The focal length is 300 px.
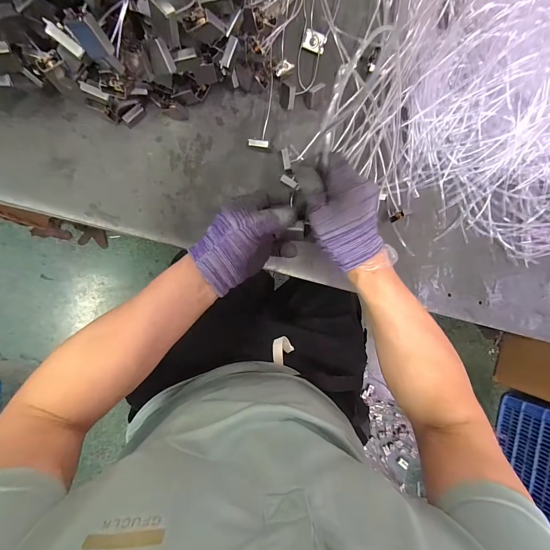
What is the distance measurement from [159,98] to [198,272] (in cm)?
32.0

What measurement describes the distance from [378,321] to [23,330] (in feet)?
4.258

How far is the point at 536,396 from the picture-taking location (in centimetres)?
118.9

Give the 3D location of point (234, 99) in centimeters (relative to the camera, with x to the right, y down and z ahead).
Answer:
(-6.6, -28.5, 48.6)

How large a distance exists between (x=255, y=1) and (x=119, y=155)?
298 millimetres

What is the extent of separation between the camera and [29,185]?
0.436 meters

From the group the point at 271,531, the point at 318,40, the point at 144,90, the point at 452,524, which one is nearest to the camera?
the point at 271,531

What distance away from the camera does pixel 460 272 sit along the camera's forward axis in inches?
21.20

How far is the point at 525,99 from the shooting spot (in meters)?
0.453

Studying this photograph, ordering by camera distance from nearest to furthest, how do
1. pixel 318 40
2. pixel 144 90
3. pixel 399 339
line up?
1. pixel 399 339
2. pixel 144 90
3. pixel 318 40

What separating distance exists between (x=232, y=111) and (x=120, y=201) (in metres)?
0.229

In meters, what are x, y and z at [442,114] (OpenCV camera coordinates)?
(0.263, -0.252, 0.467)

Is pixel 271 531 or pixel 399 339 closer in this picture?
pixel 271 531

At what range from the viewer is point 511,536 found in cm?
21.5

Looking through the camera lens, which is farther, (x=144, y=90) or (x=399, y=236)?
(x=399, y=236)

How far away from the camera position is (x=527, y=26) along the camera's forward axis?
43.7 cm

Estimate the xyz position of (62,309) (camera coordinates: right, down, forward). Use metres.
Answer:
(-0.794, 0.129, 1.116)

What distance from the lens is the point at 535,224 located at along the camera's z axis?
52.7cm

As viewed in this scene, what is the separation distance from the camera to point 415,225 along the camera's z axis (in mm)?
514

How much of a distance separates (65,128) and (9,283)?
0.954m

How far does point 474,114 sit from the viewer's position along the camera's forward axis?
0.475 meters

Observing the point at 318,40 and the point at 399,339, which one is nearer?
the point at 399,339

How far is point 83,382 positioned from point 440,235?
548mm
